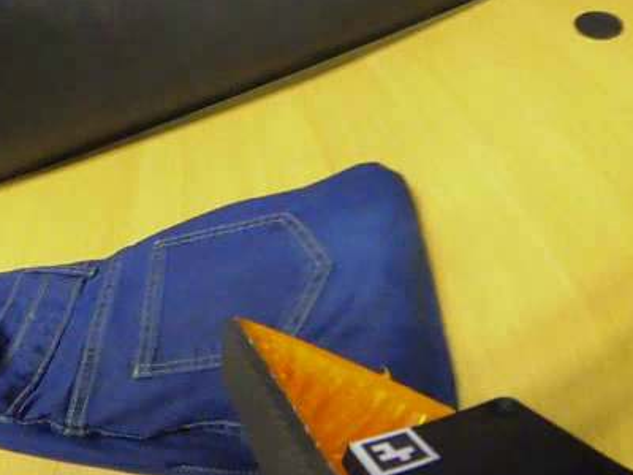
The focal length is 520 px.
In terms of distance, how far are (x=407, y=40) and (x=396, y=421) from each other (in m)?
0.523

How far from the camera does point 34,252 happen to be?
448 millimetres

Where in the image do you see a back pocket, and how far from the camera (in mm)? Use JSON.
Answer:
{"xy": [233, 293], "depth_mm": 295}

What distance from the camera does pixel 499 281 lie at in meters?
0.326

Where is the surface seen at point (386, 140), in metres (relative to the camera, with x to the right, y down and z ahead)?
(0.065, -0.091, 0.447)

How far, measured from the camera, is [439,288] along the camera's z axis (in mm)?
336

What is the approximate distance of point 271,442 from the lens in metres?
0.119

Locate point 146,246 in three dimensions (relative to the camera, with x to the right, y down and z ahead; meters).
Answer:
(-0.116, 0.008, 0.341)

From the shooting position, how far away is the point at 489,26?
0.517 metres

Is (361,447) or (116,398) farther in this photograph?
(116,398)

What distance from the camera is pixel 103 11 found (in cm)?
42.6

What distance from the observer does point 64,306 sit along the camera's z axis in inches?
12.49

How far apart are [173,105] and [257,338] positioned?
1.468 ft

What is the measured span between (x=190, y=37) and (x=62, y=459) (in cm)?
45.4

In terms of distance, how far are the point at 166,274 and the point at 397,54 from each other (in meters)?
0.376

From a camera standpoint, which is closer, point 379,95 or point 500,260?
point 500,260

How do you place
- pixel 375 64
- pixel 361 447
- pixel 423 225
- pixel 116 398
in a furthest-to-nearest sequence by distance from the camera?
pixel 375 64 → pixel 423 225 → pixel 116 398 → pixel 361 447

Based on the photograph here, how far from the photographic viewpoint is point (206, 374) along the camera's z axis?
0.879 feet
